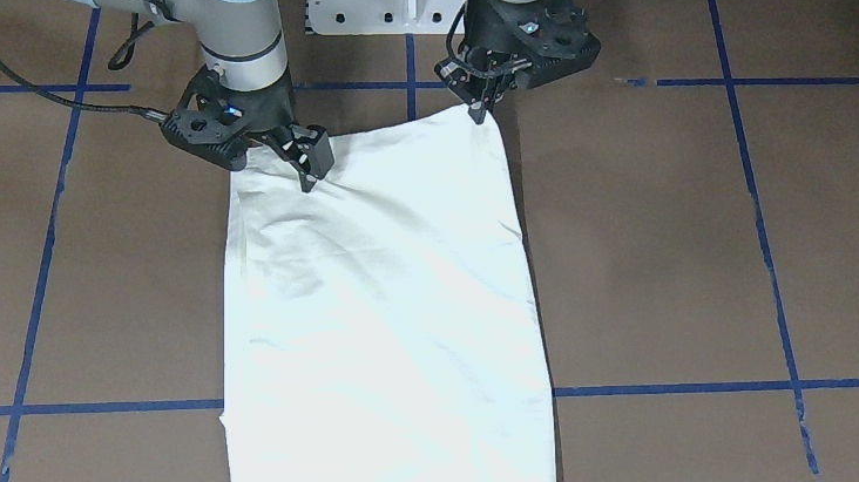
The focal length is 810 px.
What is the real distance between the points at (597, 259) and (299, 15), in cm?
49.1
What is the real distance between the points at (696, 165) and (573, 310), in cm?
24.9
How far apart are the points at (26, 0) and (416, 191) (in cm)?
56.8
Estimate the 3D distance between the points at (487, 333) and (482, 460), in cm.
14.2
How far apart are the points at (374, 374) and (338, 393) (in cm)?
4.2
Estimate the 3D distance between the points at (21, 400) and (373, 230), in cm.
39.5
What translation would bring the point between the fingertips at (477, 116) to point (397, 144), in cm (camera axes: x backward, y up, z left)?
-2.0, -2.8, 9.0
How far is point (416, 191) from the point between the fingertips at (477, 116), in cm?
10.7
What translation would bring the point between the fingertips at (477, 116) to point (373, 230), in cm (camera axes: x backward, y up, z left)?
0.3, -12.6, 11.4
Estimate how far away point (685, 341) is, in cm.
87.5
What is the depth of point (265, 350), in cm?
82.8
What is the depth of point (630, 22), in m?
1.062
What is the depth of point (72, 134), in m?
0.945
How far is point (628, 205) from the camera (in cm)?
94.1
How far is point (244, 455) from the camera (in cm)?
79.1
